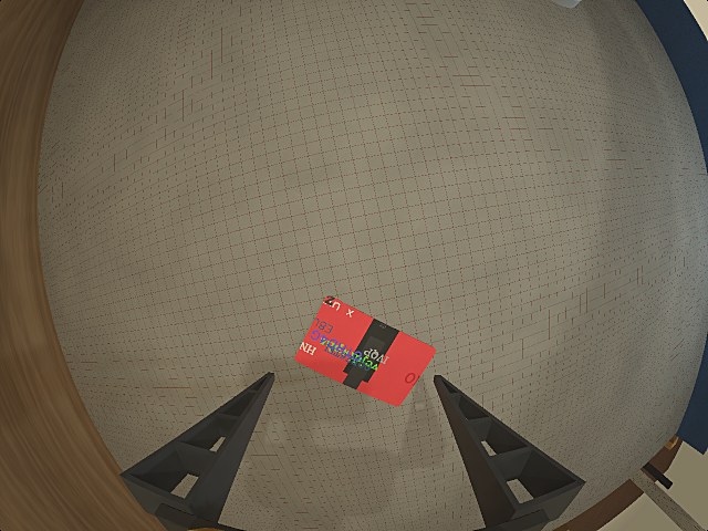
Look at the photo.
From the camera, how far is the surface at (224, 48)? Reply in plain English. Approximately 16.0 centimeters.
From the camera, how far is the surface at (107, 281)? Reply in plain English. Approximately 18.0 centimeters.
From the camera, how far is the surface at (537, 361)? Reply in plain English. Approximately 18.3 centimeters.
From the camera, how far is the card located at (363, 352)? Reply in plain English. Approximately 18.1 centimeters.
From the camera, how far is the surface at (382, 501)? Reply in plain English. Approximately 19.8 centimeters.
